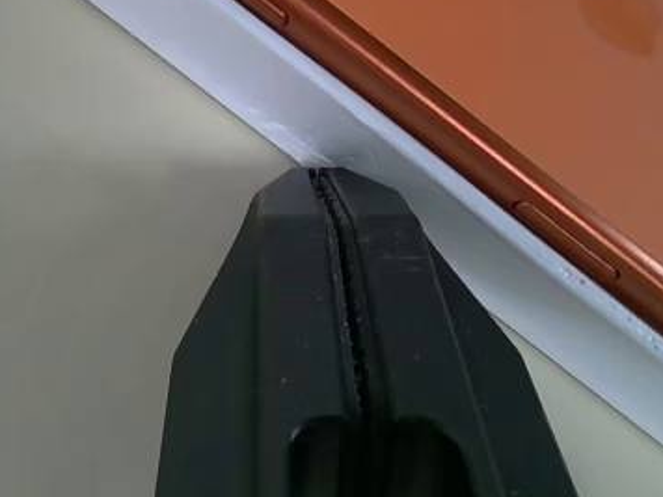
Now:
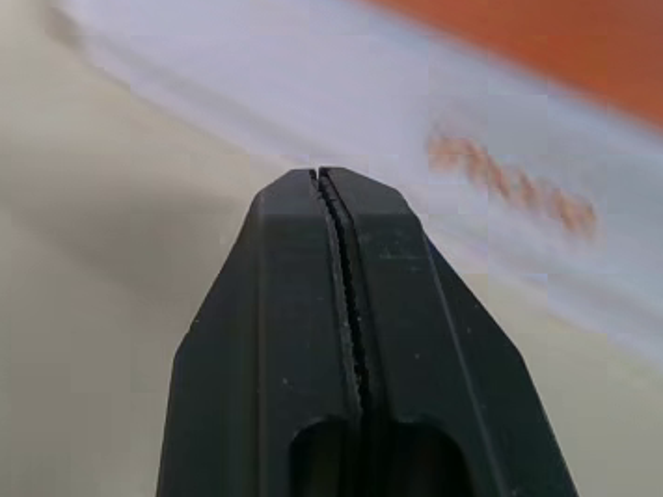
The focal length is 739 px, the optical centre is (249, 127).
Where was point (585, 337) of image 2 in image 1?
hidden
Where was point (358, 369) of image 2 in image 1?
on the gripper
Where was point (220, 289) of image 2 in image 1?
on the gripper
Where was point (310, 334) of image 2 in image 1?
on the gripper
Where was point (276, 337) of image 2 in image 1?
on the gripper
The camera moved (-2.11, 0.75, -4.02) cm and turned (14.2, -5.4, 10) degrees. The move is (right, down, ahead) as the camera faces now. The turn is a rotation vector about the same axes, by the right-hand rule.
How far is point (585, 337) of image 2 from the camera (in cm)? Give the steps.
Same point in image 1: hidden, so can't triangulate
Depth by eye ~ 12.6 cm
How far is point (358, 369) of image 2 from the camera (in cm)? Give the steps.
Same point in image 1: it moves with the camera, so can't triangulate
Depth by eye ~ 6.2 cm
